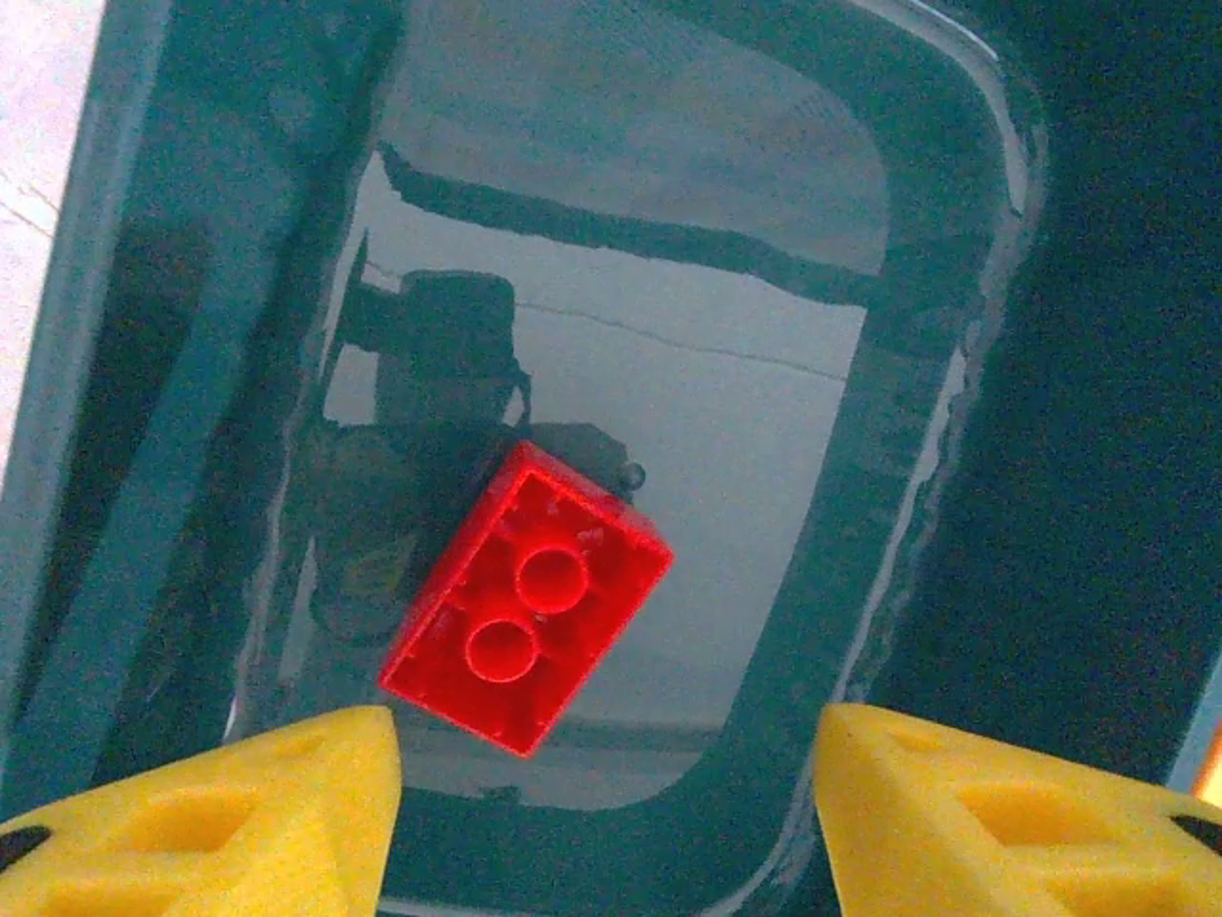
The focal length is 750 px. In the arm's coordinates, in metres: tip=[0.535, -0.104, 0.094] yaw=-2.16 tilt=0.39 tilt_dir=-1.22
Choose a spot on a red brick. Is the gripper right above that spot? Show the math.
Red brick: pixel (524, 597)
Spot straight below the gripper: (547, 627)
Gap right in the picture ≈ -0.004 m
Gap up in the picture ≈ 0.006 m
Picture right, in the arm's axes = (cos(yaw), sin(yaw)) = (cos(-2.16), sin(-2.16)) = (-0.556, -0.831)
Picture up, in the arm's axes = (-sin(yaw), cos(yaw)) = (0.831, -0.556)
Move = gap right × picture right + gap up × picture up = -0.004 × (-0.556, -0.831) + 0.006 × (0.831, -0.556) = (0.007, 0.000) m
Goal = tip + move = (0.535, -0.104) + (0.007, 0.000) = (0.542, -0.104) m
Distance to move = √(0.007² + 0.000²) = 0.007 m
Lined up (within 0.02 m)? 0.007 < 0.02, so yes
